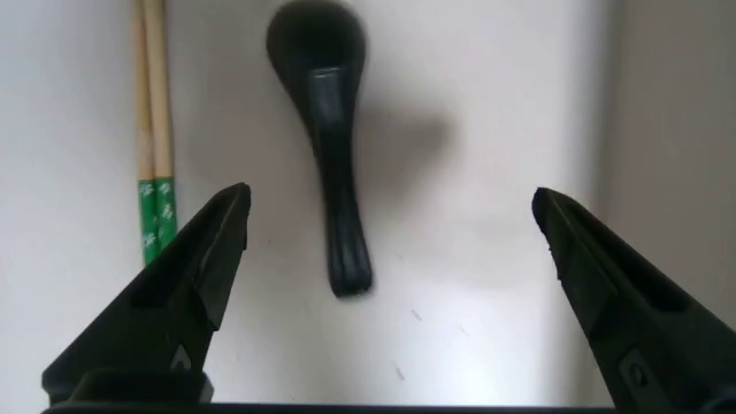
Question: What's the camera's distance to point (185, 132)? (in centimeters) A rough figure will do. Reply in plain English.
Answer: It's roughly 18 cm from the lens.

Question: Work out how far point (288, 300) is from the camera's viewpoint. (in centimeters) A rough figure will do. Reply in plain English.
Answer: The camera is 19 cm from point (288, 300).

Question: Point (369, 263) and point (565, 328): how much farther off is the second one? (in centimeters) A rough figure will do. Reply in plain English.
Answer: It's 3 cm farther away.

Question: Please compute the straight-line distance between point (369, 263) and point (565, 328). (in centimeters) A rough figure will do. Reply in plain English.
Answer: About 13 cm, straight-line.

